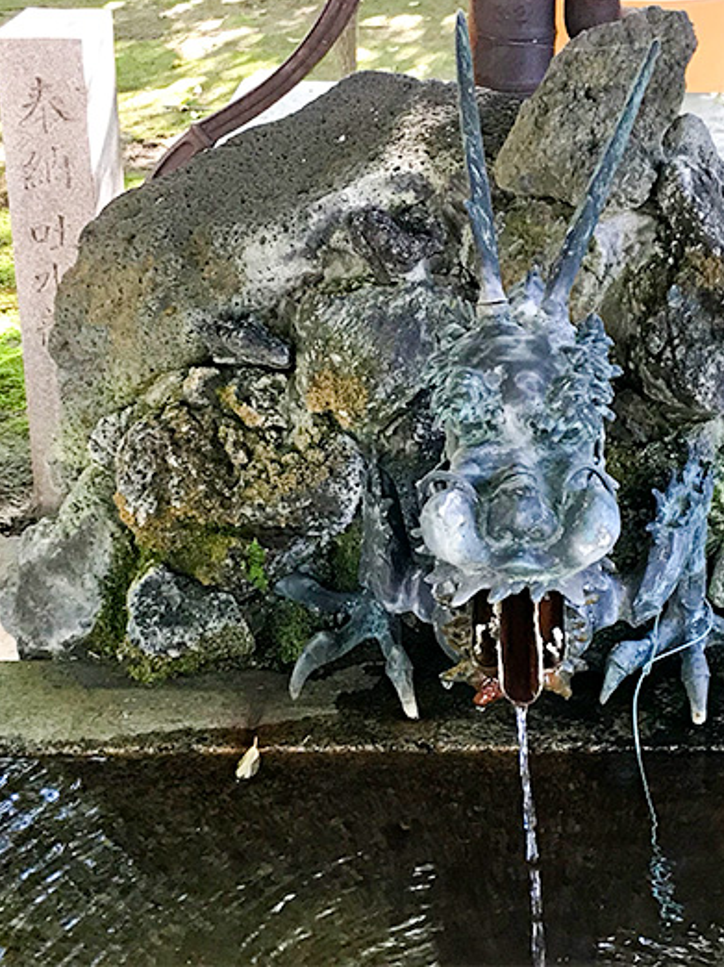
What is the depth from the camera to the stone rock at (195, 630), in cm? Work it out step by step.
Opposite edges: (123, 638), (255, 638)
Physical size across the line of sight ≈ 23.0 cm
Size in the image = 255 - 123 = 132 px
Focal length ≈ 1630 px
Depth = focal length × physical size / size in the image = 1630 × 23.0 / 132 = 284.0 cm
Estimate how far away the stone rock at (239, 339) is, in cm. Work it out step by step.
Opposite edges: (197, 334), (290, 345)
Physical size across the line of sight ≈ 16.0 cm
Size in the image = √((290 - 197)² + (345 - 334)²) = 94 px
Depth = focal length × physical size / size in the image = 1630 × 16.0 / 94 = 277.4 cm
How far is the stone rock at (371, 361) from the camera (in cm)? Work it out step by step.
Opposite edges: (294, 317), (471, 317)
Physical size across the line of sight ≈ 29.2 cm
Size in the image = 471 - 294 = 177 px
Depth = focal length × physical size / size in the image = 1630 × 29.2 / 177 = 268.9 cm
